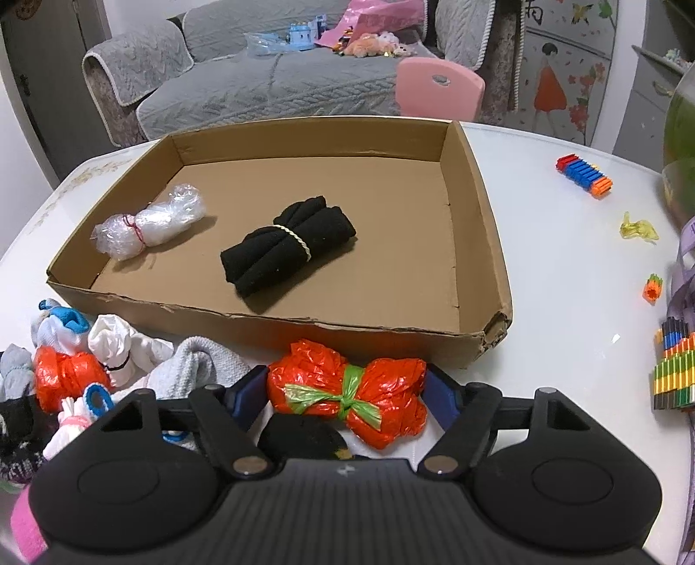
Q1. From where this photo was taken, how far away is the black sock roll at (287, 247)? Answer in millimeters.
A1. 191 millimeters

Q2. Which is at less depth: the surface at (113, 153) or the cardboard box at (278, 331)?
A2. the cardboard box at (278, 331)

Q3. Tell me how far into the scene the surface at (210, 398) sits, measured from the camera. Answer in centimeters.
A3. 8.8 centimeters

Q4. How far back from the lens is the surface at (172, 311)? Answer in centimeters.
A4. 15.2 centimeters

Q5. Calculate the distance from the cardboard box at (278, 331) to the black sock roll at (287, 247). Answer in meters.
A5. 0.063 meters

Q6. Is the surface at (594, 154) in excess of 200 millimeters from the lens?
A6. yes

